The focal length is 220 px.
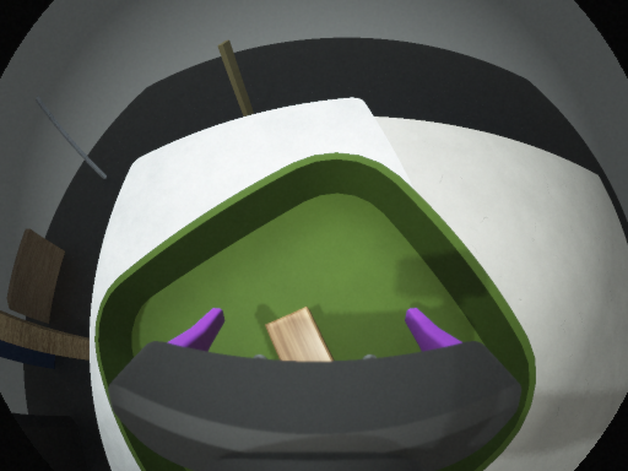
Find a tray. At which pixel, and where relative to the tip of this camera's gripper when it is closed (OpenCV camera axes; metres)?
(325, 263), offset (0.008, -0.026, 0.046)

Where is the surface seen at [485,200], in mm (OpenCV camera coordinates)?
(175, -36, 173)

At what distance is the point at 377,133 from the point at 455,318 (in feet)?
0.67

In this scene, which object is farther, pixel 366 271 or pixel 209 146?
pixel 209 146

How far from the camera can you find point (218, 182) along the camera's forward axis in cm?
21.4

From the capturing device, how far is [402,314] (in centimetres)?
13.6

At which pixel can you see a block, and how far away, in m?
(298, 337), 0.122 m

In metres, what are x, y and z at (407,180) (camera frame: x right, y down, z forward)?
(0.089, -0.052, 0.189)

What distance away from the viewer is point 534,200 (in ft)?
0.54

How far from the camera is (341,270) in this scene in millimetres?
155

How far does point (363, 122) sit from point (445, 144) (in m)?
0.10

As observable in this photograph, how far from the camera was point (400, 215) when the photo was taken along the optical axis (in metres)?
0.15

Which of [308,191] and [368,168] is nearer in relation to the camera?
[368,168]

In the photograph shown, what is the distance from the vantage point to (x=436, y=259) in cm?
13.5

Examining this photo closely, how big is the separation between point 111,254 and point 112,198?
2155 millimetres

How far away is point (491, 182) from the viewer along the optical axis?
183 millimetres

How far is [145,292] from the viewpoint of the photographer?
0.15 metres

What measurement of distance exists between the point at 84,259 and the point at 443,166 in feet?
8.05

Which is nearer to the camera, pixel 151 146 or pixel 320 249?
pixel 320 249
